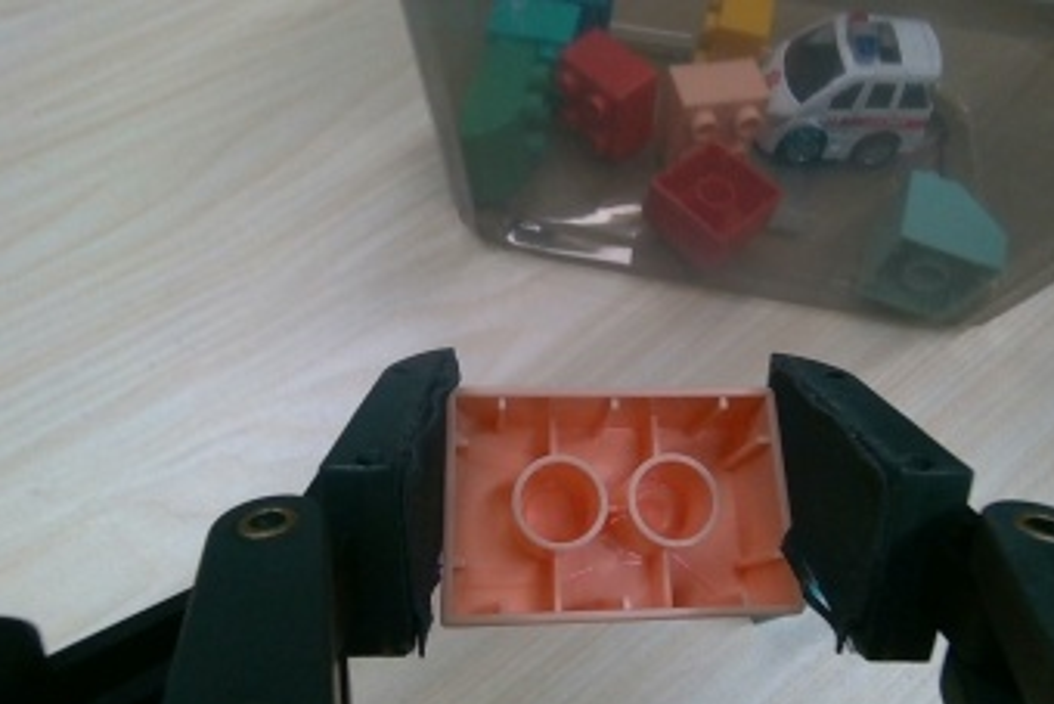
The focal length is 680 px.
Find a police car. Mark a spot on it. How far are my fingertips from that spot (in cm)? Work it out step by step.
Where the fingertips would meet: pixel (611, 417), depth ≈ 11.4 cm
Police car: pixel (854, 69), depth ≈ 13.6 cm
Ahead = object depth − fingertip depth = 13.6 − 11.4 = 2.2 cm
Right of the fingertips ≈ 5.1 cm
Down from the fingertips ≈ -6.9 cm
Straight-line distance = √(ahead² + right² + down²) = √(2.2² + 5.1² + (-6.9)²) = 8.9 cm
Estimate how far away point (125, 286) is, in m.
0.226
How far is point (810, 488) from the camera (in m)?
0.085
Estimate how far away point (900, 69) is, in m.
0.134
